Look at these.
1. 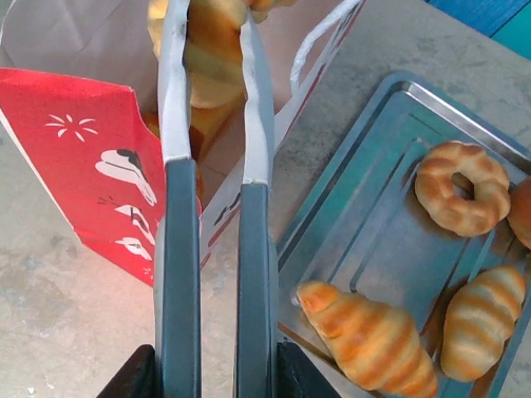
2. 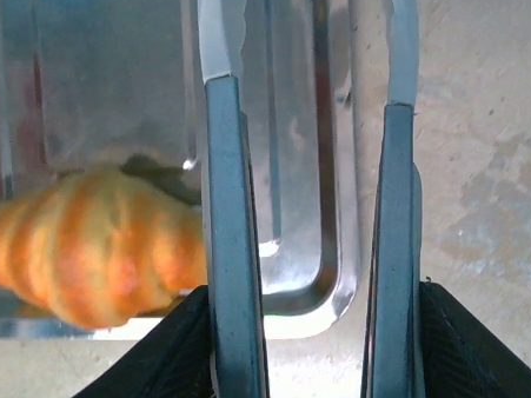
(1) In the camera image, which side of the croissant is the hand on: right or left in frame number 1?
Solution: left
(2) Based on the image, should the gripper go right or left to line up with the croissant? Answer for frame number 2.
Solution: left
